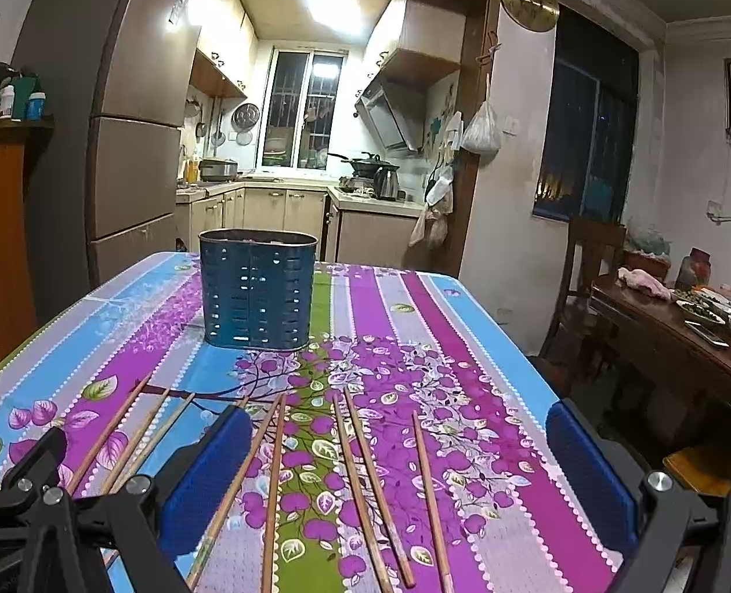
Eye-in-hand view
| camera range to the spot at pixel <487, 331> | 59.6 centimetres |
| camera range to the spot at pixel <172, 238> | 133.0 centimetres |
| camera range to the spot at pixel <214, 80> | 229.3 centimetres |
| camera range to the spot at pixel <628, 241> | 171.6 centimetres |
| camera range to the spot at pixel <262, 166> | 351.0 centimetres |
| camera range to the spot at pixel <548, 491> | 26.1 centimetres |
